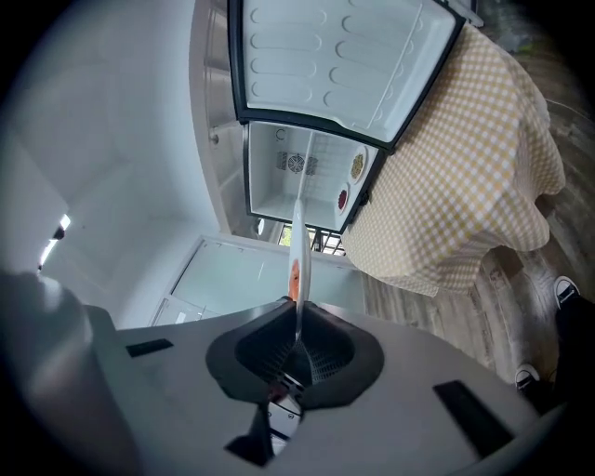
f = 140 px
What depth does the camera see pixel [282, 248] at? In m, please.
Pixel [282, 248] sits about 1.914 m away.
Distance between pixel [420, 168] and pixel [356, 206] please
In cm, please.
About 28.7 cm, straight-line.
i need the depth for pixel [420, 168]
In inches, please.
It's about 9.8 in away.
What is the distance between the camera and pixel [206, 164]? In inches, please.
Roughly 52.0 in.
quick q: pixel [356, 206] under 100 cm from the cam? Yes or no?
yes
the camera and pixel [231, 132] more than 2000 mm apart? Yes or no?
yes
